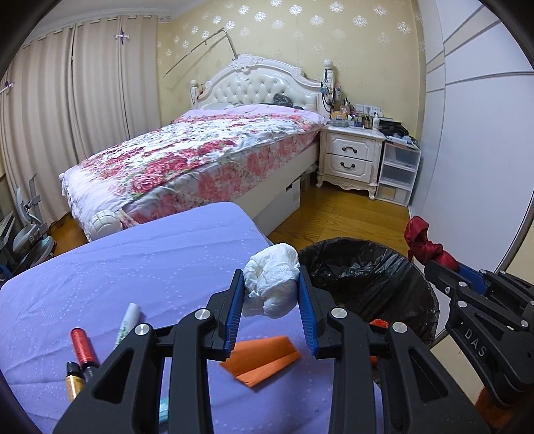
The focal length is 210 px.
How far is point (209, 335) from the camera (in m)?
0.065
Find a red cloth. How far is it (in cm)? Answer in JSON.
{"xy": [423, 249], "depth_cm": 13.7}
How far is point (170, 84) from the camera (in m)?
2.347
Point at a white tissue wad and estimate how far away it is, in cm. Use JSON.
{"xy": [271, 271], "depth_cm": 10.4}
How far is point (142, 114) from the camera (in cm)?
216.8
